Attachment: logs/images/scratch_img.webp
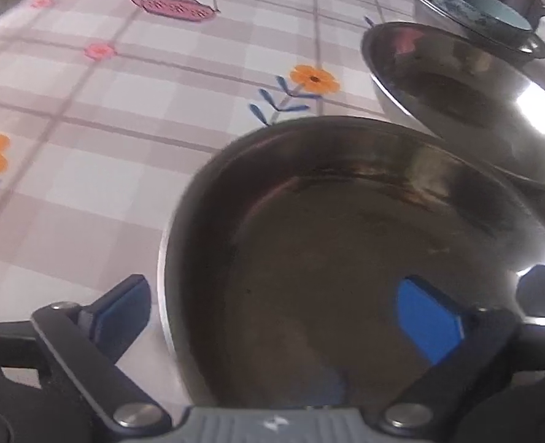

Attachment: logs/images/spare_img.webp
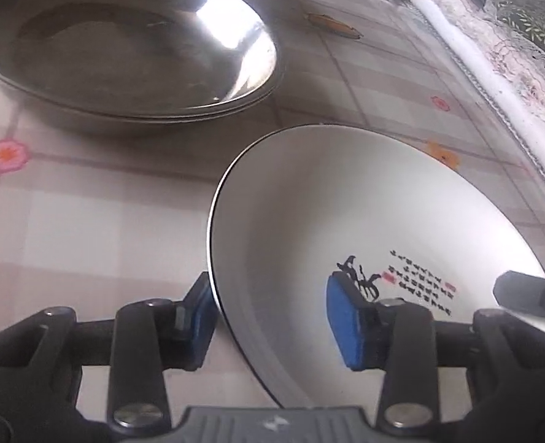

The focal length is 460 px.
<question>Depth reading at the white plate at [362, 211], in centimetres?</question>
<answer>Depth: 21.3 centimeters.</answer>
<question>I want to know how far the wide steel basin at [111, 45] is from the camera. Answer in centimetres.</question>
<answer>Around 25.5 centimeters.</answer>
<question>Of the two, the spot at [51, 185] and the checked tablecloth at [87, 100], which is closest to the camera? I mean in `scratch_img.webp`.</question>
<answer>The spot at [51, 185] is closer to the camera.</answer>
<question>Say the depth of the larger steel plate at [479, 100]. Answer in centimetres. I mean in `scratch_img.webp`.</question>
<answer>The depth is 34.4 centimeters.</answer>
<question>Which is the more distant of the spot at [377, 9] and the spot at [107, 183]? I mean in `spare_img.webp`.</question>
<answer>The spot at [377, 9] is more distant.</answer>
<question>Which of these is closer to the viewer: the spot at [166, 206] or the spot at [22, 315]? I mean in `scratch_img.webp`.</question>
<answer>The spot at [22, 315] sits closer.</answer>
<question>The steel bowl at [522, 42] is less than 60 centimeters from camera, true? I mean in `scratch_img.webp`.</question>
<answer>yep</answer>
